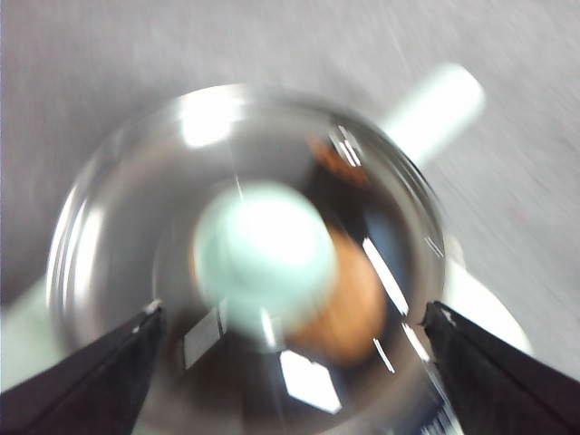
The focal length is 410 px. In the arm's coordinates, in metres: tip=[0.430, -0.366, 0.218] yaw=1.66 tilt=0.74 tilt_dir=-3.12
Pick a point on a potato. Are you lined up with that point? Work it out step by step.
Potato: pixel (349, 304)
Spot straight below the gripper: (293, 332)
Offset right in the image ≈ 0.025 m
Offset up in the image ≈ 0.012 m
Image right, in the arm's axes = (cos(yaw), sin(yaw)) = (cos(1.66), sin(1.66)) = (-0.089, 0.996)
Image up, in the arm's axes = (-sin(yaw), cos(yaw)) = (-0.996, -0.089)
Move = offset right × image right + offset up × image up = 0.025 × (-0.089, 0.996) + 0.012 × (-0.996, -0.089) = (-0.014, 0.024) m
New position = tip + move = (0.430, -0.366) + (-0.014, 0.024) = (0.416, -0.342) m
Distance to move = √((-0.014)² + 0.024²) = 0.028 m
Lined up (within 0.02 m)? 0.028 ≥ 0.02, so no
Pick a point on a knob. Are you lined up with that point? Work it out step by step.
Knob: pixel (263, 254)
Spot straight below the gripper: (293, 332)
Offset right in the image ≈ -0.011 m
Offset up in the image ≈ 0.021 m
Image right, in the arm's axes = (cos(yaw), sin(yaw)) = (cos(1.66), sin(1.66)) = (-0.089, 0.996)
Image up, in the arm's axes = (-sin(yaw), cos(yaw)) = (-0.996, -0.089)
Move = offset right × image right + offset up × image up = -0.011 × (-0.089, 0.996) + 0.021 × (-0.996, -0.089) = (-0.020, -0.013) m
New position = tip + move = (0.430, -0.366) + (-0.020, -0.013) = (0.410, -0.379) m
Distance to move = √((-0.020)² + (-0.013)²) = 0.024 m
Lined up (within 0.02 m)? 0.024 ≥ 0.02, so no
